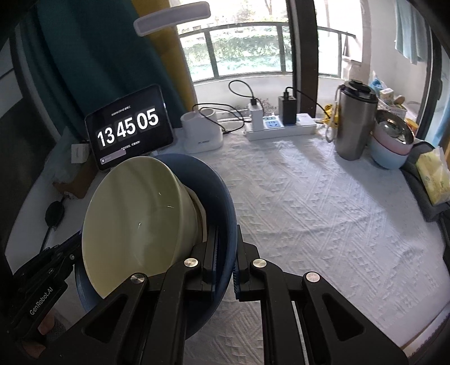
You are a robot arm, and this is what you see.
The white textured tablecloth near (324, 210) and the point at (270, 136): which one is nearer to the camera?
The white textured tablecloth near (324, 210), I think.
In the actual world, the white textured tablecloth near (324, 210) is how far from the steel lidded tumbler near (355, 124)?
Around 7.2 inches, point to point.
Tell me which of the point at (133, 71) and the steel lidded tumbler near (355, 124) sits nearer to the lens.
Should be the steel lidded tumbler near (355, 124).
What's the depth to the point at (329, 281)?
I'd estimate 7.0 inches.
What's the z-distance of the point at (273, 160) from the camera?
It's 13.9 inches away.
Tell me how far into the scene the point at (132, 95) sits, measured from the camera.
The camera is 14.6 inches from the point at (132, 95).
Estimate the distance between the camera and the point at (144, 96).
Looks like 15.0 inches.
